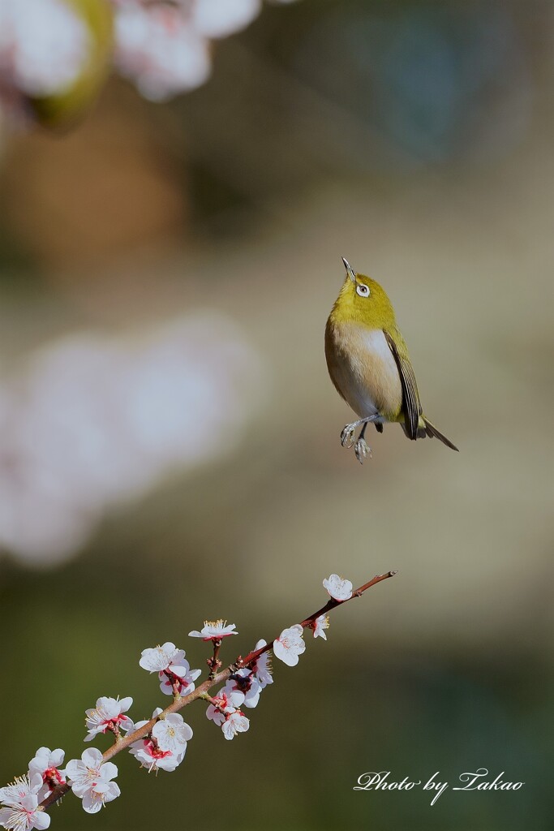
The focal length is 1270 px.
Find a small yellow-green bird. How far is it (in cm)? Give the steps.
Pixel: (373, 365)
Opposite edges: (343, 256), (410, 438)
Size in the image = sqrt((410 - 343)^2 + (438 - 256)^2) = 194 px
Physical size: about 9.0 cm
Depth = focal length * physical size / size in the image = 1270 * 9.0 / 194 = 58.9 cm
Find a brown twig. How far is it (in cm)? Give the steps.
Pixel: (207, 686)
Opposite edges: (40, 805), (393, 571)
Size in the image = sqrt((393 - 40)^2 + (805 - 571)^2) = 424 px
Physical size: about 19.1 cm
Depth = focal length * physical size / size in the image = 1270 * 19.1 / 424 = 57.2 cm
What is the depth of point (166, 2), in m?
0.862
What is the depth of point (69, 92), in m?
0.733
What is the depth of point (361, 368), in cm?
57.6
